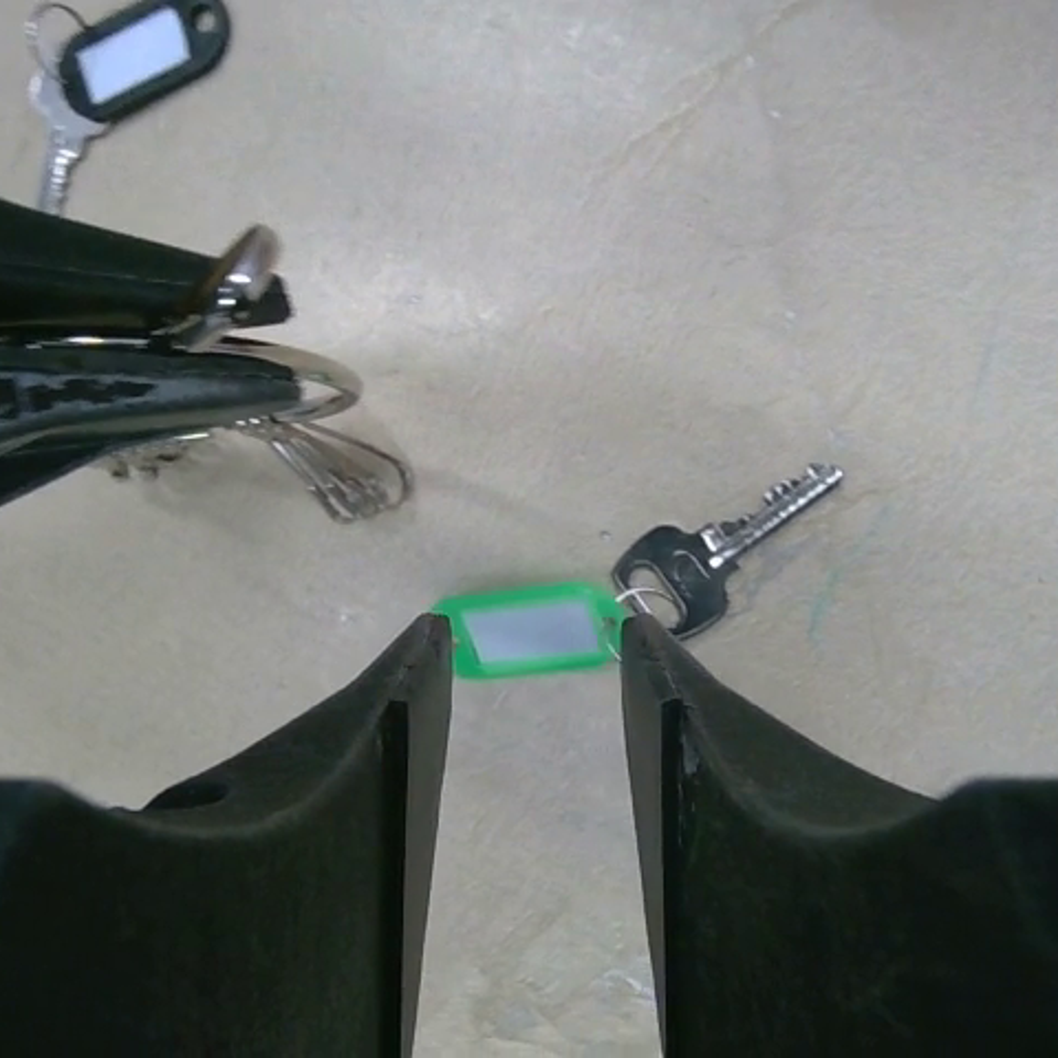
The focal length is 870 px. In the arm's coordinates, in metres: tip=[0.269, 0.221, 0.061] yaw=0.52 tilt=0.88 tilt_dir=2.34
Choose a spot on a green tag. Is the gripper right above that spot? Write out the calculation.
Green tag: pixel (549, 627)
Going straight down, the gripper lands at: (597, 600)
Error right in the image ≈ -0.011 m
Error up in the image ≈ -0.007 m
Image right, in the arm's axes = (cos(yaw), sin(yaw)) = (cos(0.52), sin(0.52)) = (0.868, 0.497)
Image up, in the arm's axes = (-sin(yaw), cos(yaw)) = (-0.497, 0.868)
Move = error right * image right + error up * image up = -0.011 * (0.868, 0.497) + (-0.007) * (-0.497, 0.868) = (-0.006, -0.012) m
Goal = tip + move = (0.269, 0.221) + (-0.006, -0.012) = (0.263, 0.209) m
Distance to move = sqrt((-0.006)^2 + (-0.012)^2) = 0.013 m
Lined up (within 0.02 m)? 0.013 < 0.02, so yes
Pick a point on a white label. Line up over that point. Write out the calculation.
White label: pixel (146, 49)
Going straight down, the gripper lands at: (597, 600)
Error right in the image ≈ -0.112 m
Error up in the image ≈ 0.134 m
Image right, in the arm's axes = (cos(yaw), sin(yaw)) = (cos(0.52), sin(0.52)) = (0.868, 0.497)
Image up, in the arm's axes = (-sin(yaw), cos(yaw)) = (-0.497, 0.868)
Move = error right * image right + error up * image up = -0.112 * (0.868, 0.497) + 0.134 * (-0.497, 0.868) = (-0.164, 0.061) m
Goal = tip + move = (0.269, 0.221) + (-0.164, 0.061) = (0.105, 0.282) m
Distance to move = sqrt((-0.164)^2 + 0.061^2) = 0.175 m
Lined up before moving (within 0.02 m)? 0.175 >= 0.02, so no
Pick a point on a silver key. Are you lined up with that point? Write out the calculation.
Silver key: pixel (69, 131)
Going straight down, the gripper lands at: (597, 600)
Error right in the image ≈ -0.139 m
Error up in the image ≈ 0.120 m
Image right, in the arm's axes = (cos(yaw), sin(yaw)) = (cos(0.52), sin(0.52)) = (0.868, 0.497)
Image up, in the arm's axes = (-sin(yaw), cos(yaw)) = (-0.497, 0.868)
Move = error right * image right + error up * image up = -0.139 * (0.868, 0.497) + 0.120 * (-0.497, 0.868) = (-0.180, 0.035) m
Goal = tip + move = (0.269, 0.221) + (-0.180, 0.035) = (0.089, 0.256) m
Distance to move = sqrt((-0.180)^2 + 0.035^2) = 0.183 m
Lined up (within 0.02 m)? 0.183 >= 0.02, so no
